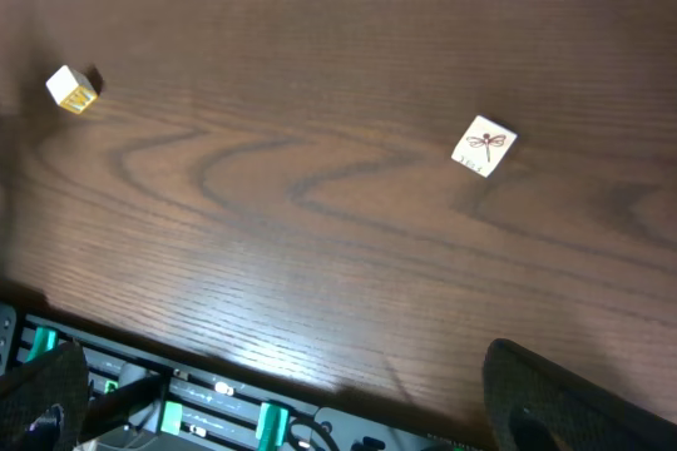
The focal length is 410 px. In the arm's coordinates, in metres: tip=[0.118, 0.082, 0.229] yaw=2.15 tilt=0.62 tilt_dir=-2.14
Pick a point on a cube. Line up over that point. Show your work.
Cube: pixel (70, 87)
Spot straight below the gripper: (367, 306)
Error right in the picture ≈ -0.279 m
Error up in the picture ≈ 0.209 m
Picture right, in the arm's axes = (cos(yaw), sin(yaw)) = (cos(2.15), sin(2.15)) = (-0.547, 0.837)
Picture up, in the arm's axes = (-sin(yaw), cos(yaw)) = (-0.837, -0.547)
Move = error right * picture right + error up * picture up = -0.279 * (-0.547, 0.837) + 0.209 * (-0.837, -0.547) = (-0.022, -0.348) m
Goal = tip + move = (0.118, 0.082) + (-0.022, -0.348) = (0.096, -0.266) m
Length of the move = sqrt((-0.022)^2 + (-0.348)^2) = 0.349 m
Lined up to begin with (within 0.02 m)? 0.349 >= 0.02, so no
